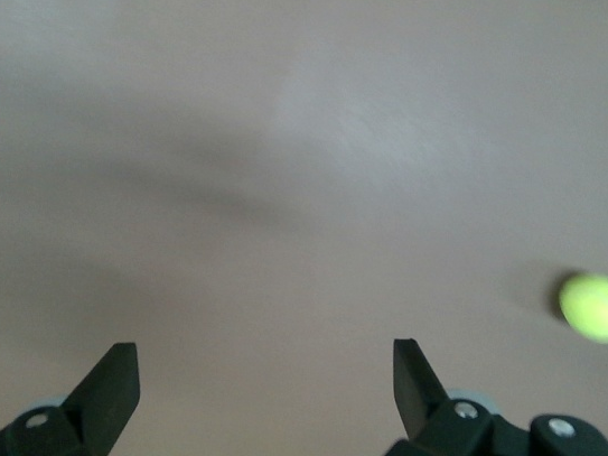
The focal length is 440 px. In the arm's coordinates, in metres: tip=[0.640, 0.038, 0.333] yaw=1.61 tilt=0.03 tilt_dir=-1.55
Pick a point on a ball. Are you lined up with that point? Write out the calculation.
Ball: pixel (598, 306)
Where the gripper would land: (292, 207)
Error right in the picture ≈ 0.321 m
Error up in the picture ≈ -0.102 m
Picture right, in the arm's axes = (cos(yaw), sin(yaw)) = (cos(1.61), sin(1.61)) = (-0.039, 0.999)
Picture up, in the arm's axes = (-sin(yaw), cos(yaw)) = (-0.999, -0.039)
Move = error right × picture right + error up × picture up = 0.321 × (-0.039, 0.999) + (-0.102) × (-0.999, -0.039) = (0.089, 0.325) m
Goal = tip + move = (0.640, 0.038) + (0.089, 0.325) = (0.729, 0.363) m
Length of the move = √(0.089² + 0.325²) = 0.337 m
Lined up (within 0.02 m)? 0.337 ≥ 0.02, so no
